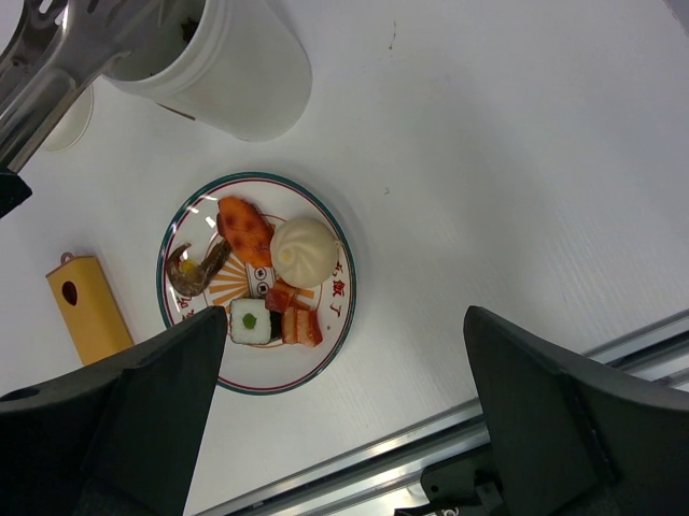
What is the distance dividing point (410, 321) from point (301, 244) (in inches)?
4.48

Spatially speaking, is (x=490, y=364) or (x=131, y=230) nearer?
(x=490, y=364)

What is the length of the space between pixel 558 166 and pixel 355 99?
6.88 inches

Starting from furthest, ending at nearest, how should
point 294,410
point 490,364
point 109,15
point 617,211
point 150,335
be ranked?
point 150,335, point 294,410, point 617,211, point 109,15, point 490,364

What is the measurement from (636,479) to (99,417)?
89 millimetres

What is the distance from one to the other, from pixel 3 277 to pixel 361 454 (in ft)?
1.52

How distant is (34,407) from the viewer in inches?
2.53

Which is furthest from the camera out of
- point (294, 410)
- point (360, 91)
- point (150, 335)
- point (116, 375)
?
point (150, 335)

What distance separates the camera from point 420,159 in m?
0.35

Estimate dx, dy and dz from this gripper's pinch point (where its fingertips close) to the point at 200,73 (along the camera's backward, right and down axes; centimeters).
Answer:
(-10.8, -8.9, -13.6)

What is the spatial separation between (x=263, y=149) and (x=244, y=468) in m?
0.31

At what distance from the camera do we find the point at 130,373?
8.7 cm

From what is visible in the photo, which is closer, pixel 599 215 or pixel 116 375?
pixel 116 375

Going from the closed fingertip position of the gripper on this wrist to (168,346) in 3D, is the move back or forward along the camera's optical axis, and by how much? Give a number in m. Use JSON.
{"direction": "back", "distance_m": 0.046}

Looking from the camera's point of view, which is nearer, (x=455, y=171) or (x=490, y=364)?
(x=490, y=364)

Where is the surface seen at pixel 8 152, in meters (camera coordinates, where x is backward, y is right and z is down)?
(-0.194, -0.159, -0.052)

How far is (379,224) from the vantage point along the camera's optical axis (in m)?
0.36

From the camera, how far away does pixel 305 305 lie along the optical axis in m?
0.38

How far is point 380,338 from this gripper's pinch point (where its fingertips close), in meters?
0.23

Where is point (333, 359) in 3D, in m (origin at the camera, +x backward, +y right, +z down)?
(-0.359, -0.013, 0.082)

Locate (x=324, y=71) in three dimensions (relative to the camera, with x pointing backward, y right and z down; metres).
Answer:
(-0.373, -0.022, -0.170)

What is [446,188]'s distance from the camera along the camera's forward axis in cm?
34.8

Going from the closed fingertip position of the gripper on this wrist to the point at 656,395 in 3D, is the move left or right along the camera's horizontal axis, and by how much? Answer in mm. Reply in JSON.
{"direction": "right", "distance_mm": 54}

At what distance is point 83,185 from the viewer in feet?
1.49

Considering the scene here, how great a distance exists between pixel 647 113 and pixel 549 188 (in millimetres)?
84

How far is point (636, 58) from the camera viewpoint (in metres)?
0.30

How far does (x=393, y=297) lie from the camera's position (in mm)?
364
